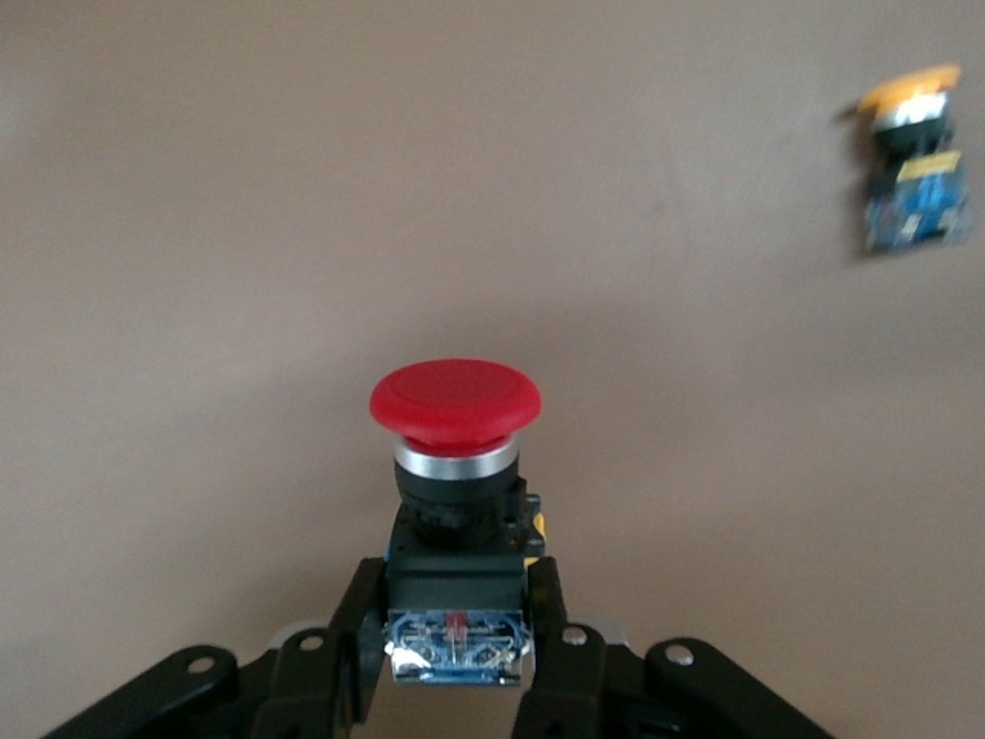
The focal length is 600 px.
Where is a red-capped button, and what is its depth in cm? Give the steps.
Pixel: (453, 407)
Edges: (370, 407), (539, 407)
Span in pixels = 539 - 370 = 169 px
Physical span ~ 4.1 cm
Distance from the camera = focal length * physical span / span in pixels = 600 * 4.1 / 169 = 14.6 cm
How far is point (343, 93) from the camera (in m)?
0.34
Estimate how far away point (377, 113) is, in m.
0.34
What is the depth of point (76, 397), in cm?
41.0
